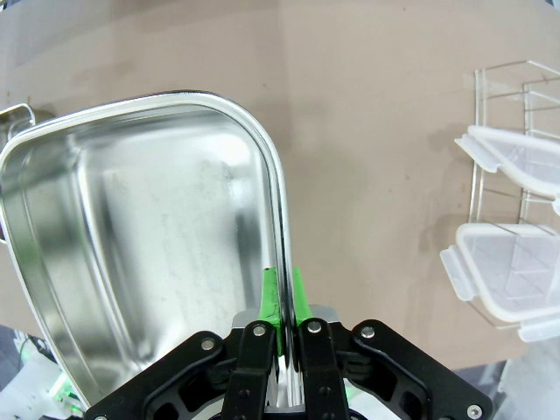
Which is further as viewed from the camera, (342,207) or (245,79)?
(342,207)

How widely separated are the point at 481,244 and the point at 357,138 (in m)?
0.188

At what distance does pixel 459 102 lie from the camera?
329 millimetres

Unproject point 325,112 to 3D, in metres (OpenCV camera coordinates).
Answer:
(0.051, -0.116, 0.339)

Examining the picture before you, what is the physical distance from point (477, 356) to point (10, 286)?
0.806 meters

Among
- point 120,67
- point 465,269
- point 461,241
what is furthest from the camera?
point 120,67

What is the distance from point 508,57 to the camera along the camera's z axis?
309mm

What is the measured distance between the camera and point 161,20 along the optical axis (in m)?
0.316

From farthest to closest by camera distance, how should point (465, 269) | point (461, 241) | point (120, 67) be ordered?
point (120, 67) > point (461, 241) > point (465, 269)

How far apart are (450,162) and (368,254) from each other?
5.99 inches

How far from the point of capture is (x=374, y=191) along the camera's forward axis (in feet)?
1.176

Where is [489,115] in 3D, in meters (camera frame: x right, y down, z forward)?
(0.267, -0.129, 0.330)

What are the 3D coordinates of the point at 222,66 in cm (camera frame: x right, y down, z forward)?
(-6.5, -17.0, 33.0)

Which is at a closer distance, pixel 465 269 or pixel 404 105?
pixel 465 269

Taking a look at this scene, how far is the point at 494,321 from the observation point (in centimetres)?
39.7

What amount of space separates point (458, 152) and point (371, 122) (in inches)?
4.71

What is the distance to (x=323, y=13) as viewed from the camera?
12.27 inches

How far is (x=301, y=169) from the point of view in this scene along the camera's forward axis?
1.164 ft

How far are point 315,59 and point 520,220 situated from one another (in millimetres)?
350

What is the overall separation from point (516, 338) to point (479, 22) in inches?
19.35

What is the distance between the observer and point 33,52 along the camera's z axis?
322 mm

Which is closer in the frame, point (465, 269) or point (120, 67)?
point (465, 269)

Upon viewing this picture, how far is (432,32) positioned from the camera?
0.310m
